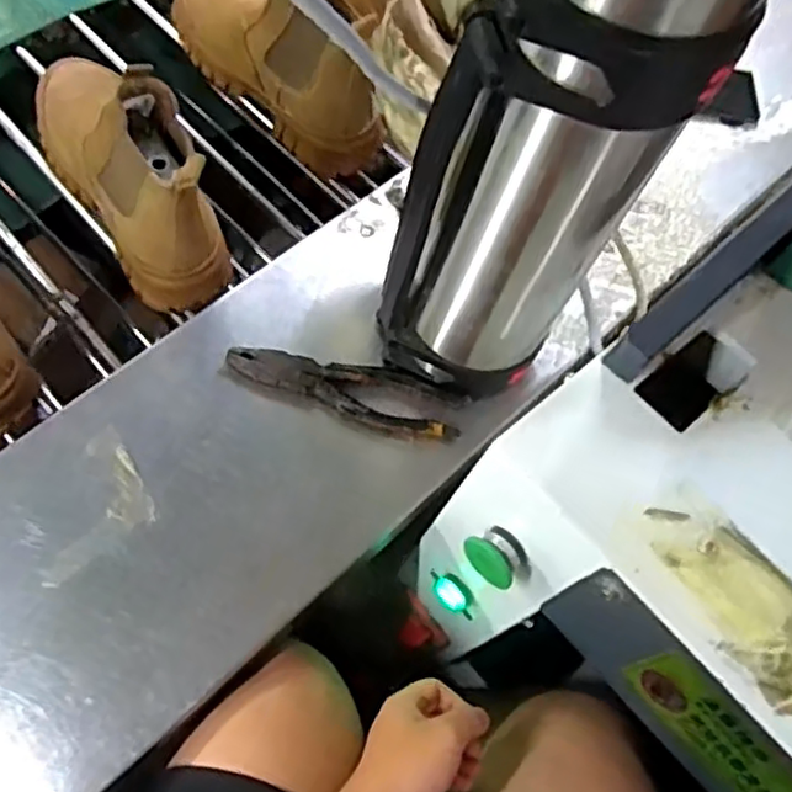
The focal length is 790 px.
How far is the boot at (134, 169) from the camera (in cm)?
67.1
